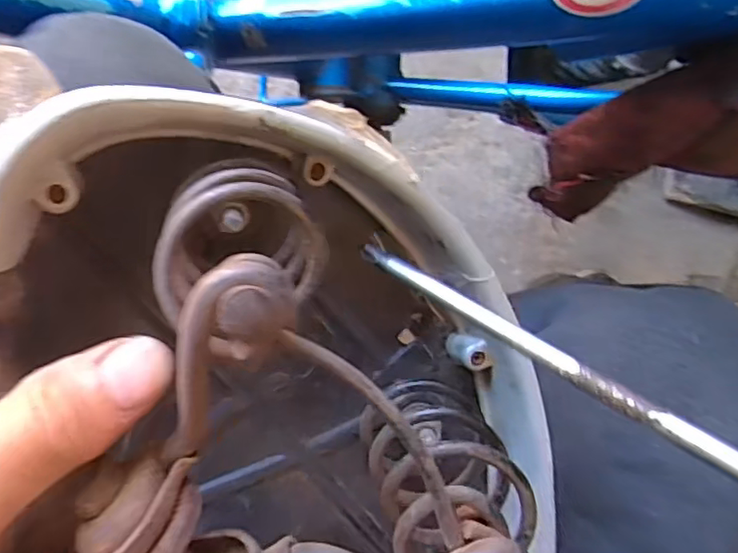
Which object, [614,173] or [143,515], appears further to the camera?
[614,173]

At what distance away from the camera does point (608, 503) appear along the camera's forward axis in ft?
0.875

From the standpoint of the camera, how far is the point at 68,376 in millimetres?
133

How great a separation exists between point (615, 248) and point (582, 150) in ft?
1.605

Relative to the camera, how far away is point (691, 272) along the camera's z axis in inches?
31.01

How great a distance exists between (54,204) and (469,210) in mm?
637

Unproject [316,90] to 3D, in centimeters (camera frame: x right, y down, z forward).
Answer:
(-3.6, -12.5, 38.3)

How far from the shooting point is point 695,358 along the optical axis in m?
0.275

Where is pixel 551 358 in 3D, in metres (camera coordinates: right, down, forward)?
(0.042, 0.018, 0.161)

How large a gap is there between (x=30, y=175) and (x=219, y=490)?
127 millimetres

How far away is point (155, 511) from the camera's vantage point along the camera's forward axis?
0.470ft

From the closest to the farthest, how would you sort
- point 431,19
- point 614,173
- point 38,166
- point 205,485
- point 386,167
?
point 38,166
point 386,167
point 205,485
point 431,19
point 614,173

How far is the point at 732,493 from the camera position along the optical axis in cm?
26.3

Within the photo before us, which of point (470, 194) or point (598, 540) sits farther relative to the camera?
point (470, 194)

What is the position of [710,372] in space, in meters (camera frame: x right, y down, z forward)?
(0.128, 0.033, 0.272)

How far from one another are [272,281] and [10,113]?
78mm

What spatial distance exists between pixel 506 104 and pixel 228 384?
0.234m

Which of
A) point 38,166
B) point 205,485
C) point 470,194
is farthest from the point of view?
point 470,194

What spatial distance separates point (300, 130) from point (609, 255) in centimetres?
68.3

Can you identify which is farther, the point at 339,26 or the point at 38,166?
the point at 339,26

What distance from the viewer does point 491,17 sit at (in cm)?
25.5

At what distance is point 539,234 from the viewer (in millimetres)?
780

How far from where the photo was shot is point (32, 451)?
0.123 m
